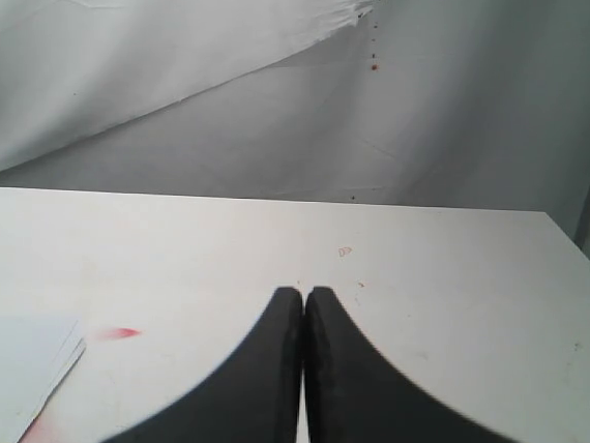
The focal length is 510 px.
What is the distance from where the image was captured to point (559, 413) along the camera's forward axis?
0.38m

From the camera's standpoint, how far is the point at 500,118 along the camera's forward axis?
2.961ft

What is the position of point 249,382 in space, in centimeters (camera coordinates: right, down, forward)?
(-0.7, 2.4, 7.6)

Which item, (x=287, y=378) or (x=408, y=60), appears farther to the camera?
(x=408, y=60)

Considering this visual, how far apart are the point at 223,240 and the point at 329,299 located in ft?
1.61

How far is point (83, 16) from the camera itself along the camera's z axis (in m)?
0.83

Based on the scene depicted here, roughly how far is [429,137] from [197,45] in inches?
17.19

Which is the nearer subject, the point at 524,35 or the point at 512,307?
the point at 512,307

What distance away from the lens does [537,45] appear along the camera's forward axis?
845mm

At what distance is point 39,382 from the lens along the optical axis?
378mm

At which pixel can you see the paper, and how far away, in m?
(19, 365), 0.392 m

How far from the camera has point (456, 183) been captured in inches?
37.83

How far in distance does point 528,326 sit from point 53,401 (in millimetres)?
396

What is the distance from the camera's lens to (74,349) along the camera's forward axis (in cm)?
41.1

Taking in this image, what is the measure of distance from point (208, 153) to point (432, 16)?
0.45m

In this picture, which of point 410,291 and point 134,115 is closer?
point 410,291

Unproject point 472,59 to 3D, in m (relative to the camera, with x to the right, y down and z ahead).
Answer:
(0.300, -0.274, 0.859)

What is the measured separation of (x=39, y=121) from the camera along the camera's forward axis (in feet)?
2.99
